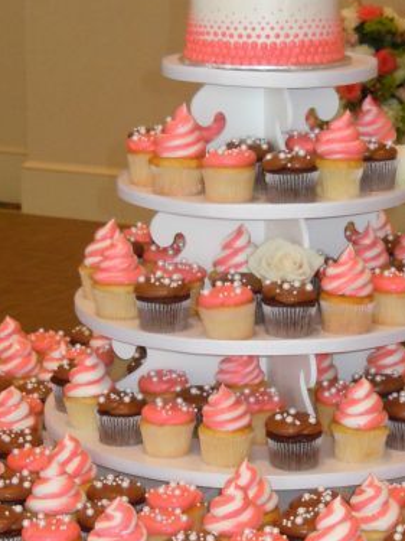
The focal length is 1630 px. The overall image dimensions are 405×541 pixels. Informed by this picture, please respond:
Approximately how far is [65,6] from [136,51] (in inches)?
19.6

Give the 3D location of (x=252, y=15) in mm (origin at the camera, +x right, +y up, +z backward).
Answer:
(102, 518, -3307)

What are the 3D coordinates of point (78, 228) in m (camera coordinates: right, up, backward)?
(-0.68, 0.23, -8.99)

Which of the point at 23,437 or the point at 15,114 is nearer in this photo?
the point at 23,437

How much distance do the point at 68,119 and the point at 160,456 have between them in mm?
6219

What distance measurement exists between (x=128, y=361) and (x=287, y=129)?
2.10ft

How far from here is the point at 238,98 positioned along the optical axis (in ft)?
11.4

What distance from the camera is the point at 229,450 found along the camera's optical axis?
315 cm

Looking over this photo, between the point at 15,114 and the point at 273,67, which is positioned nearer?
the point at 273,67

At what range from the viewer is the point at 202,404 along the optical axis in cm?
332

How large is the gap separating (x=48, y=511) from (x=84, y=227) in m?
6.04

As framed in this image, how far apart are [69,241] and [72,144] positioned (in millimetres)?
867

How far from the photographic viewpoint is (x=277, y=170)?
128 inches

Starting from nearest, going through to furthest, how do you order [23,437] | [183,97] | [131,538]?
[131,538]
[23,437]
[183,97]

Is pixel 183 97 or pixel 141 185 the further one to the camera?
pixel 183 97

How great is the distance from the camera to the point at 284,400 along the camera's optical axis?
3446mm

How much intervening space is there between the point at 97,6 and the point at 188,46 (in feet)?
19.0

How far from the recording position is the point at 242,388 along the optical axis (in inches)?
132

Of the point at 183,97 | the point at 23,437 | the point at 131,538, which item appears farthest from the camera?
the point at 183,97

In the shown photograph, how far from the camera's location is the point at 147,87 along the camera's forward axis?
906 centimetres

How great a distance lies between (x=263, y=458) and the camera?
3.26 m

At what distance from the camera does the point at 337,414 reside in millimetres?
3195

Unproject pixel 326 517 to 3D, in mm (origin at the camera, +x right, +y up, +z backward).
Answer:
(219, -436, -2876)
